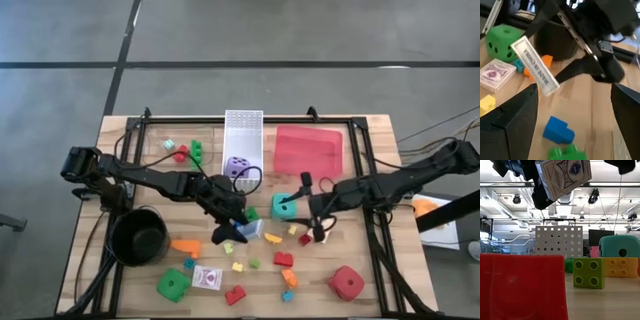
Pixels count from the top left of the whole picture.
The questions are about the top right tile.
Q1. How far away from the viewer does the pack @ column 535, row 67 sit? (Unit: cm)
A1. 17.9 cm

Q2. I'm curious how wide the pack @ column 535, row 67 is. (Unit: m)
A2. 0.018 m

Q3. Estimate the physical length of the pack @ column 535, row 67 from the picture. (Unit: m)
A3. 0.065 m

